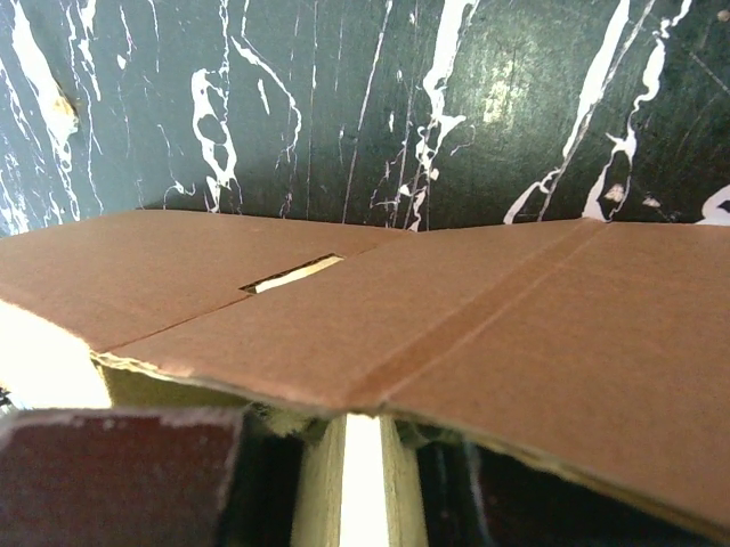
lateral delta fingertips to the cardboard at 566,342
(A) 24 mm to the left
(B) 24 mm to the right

(B) 24 mm to the right

